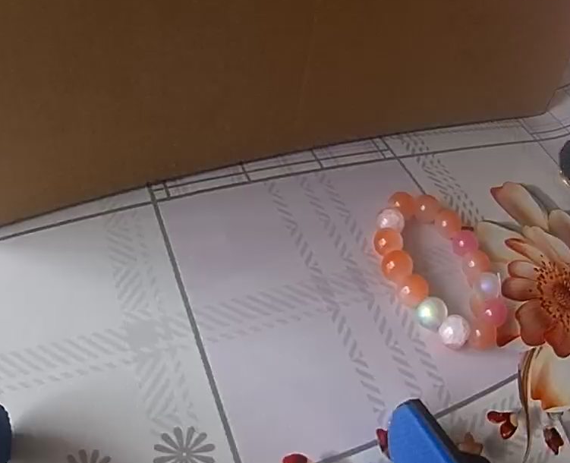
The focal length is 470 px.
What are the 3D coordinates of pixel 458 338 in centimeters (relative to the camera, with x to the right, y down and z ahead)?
(5.5, 3.1, 13.5)

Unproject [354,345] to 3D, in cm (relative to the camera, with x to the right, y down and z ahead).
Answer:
(2.1, 3.2, 13.2)

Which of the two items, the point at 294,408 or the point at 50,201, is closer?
the point at 294,408

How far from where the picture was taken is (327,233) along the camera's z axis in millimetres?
158

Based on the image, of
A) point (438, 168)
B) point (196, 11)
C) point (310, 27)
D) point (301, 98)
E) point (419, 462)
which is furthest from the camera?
point (438, 168)

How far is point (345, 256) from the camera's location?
0.153 m

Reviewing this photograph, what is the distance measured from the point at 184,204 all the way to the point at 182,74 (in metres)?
0.047

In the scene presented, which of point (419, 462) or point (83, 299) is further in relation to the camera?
point (83, 299)

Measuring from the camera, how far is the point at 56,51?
10.1 cm

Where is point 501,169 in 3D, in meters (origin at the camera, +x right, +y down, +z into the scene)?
(0.102, -0.030, 0.200)

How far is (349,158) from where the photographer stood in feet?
0.609

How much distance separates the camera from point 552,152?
222 mm

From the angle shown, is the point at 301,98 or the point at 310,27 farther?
the point at 301,98

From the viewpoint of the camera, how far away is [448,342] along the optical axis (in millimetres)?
135

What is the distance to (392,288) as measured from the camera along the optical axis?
0.483 ft

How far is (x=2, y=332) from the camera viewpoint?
0.116 metres

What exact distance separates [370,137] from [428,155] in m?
0.028

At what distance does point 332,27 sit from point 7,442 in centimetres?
15.3

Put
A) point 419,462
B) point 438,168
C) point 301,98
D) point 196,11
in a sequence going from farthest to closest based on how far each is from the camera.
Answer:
point 438,168 > point 301,98 > point 196,11 > point 419,462

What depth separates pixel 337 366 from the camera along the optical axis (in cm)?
12.6

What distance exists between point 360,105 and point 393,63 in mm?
22

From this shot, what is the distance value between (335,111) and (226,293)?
0.082 meters

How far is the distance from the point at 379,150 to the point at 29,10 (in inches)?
5.64
